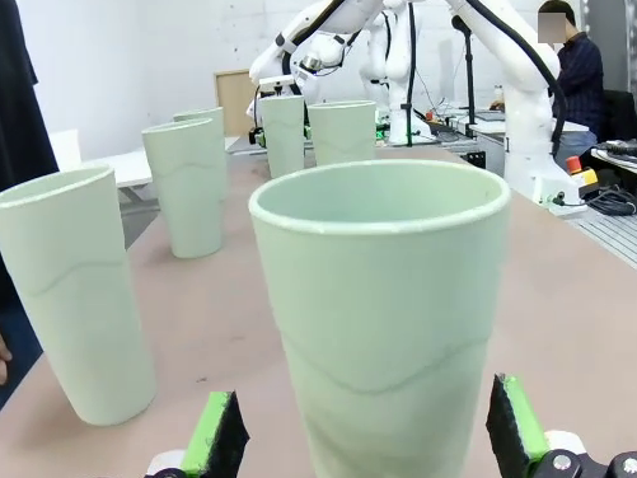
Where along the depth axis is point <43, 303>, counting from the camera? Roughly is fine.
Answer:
Estimated at 232 mm.
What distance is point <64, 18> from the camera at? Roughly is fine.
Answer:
1987 mm or so.
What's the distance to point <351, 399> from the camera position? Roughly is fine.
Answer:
That's 142 mm.
